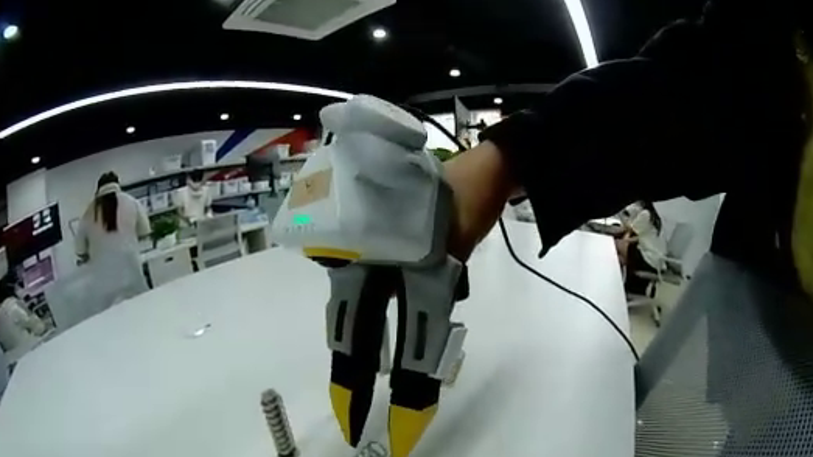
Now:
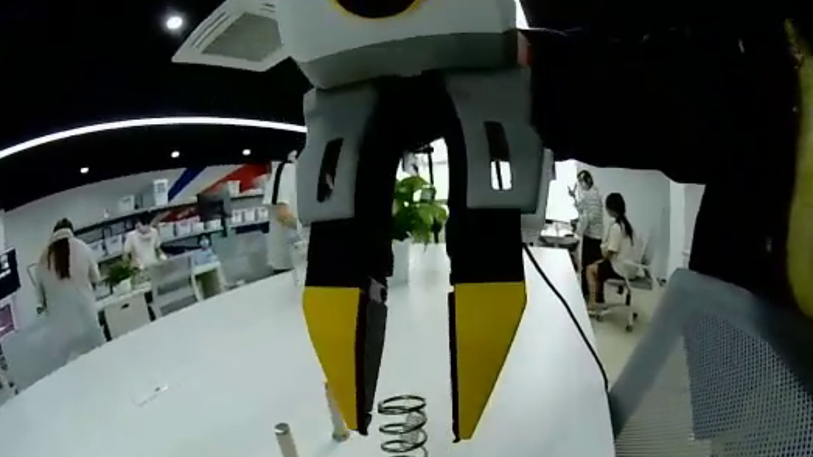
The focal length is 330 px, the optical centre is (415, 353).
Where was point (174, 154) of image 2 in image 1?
[223, 117]
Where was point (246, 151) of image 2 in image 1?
[297, 116]
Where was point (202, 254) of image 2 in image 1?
[249, 213]
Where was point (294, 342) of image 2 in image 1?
hidden
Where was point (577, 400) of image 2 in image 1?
[606, 364]
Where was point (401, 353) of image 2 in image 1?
hidden
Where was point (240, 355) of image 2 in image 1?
[291, 299]
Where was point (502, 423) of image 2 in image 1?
[535, 373]
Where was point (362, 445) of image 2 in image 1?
hidden
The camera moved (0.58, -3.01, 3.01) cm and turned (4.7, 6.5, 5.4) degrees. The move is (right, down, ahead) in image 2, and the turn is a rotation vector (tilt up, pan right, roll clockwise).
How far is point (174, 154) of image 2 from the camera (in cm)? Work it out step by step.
Same point in image 1: (223, 117)
Lens distortion: too large to triangulate
Depth ≈ 358.1 cm
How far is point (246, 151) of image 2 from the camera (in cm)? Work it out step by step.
Same point in image 1: (297, 116)
Lens distortion: too large to triangulate
Depth ≈ 440.0 cm
